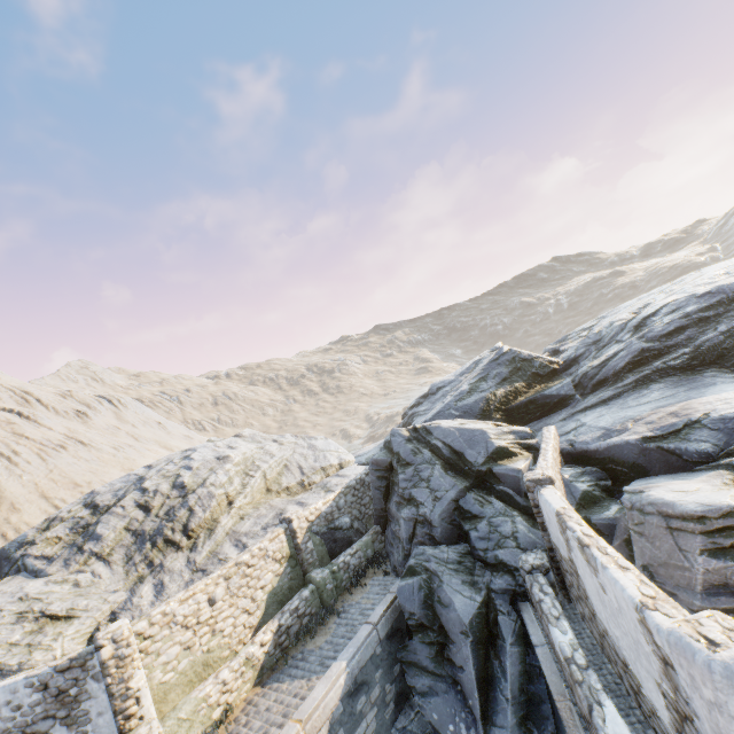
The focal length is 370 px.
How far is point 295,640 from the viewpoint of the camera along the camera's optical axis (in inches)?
444

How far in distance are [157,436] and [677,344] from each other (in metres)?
75.2

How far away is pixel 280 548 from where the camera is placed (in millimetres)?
12914

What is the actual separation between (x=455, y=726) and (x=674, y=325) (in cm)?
1658

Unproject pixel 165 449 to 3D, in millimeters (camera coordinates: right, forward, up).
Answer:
(-34911, 63656, -14223)

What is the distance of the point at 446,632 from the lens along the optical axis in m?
10.7

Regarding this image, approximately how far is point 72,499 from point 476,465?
41988 millimetres

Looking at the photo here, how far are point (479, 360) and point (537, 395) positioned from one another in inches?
200

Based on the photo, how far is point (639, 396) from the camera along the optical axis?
47.1ft

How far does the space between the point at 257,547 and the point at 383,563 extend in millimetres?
5195

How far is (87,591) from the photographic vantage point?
13.5 m

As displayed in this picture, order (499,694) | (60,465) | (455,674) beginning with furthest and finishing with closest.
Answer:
(60,465), (455,674), (499,694)

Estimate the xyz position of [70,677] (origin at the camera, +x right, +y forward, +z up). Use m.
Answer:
(-6.81, 8.43, -7.13)

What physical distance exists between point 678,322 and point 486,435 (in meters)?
9.87

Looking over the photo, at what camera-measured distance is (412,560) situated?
39.6 ft

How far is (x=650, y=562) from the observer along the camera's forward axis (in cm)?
866

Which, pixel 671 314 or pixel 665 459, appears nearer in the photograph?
pixel 665 459

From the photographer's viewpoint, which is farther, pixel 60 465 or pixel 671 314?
pixel 60 465

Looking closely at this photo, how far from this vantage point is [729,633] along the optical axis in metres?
3.79

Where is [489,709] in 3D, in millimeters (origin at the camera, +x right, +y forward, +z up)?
(3120, 9375, -8745)

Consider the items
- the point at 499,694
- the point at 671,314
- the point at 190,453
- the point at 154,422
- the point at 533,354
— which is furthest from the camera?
the point at 154,422

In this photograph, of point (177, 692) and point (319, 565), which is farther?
point (319, 565)

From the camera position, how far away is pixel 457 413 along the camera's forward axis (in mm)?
17719
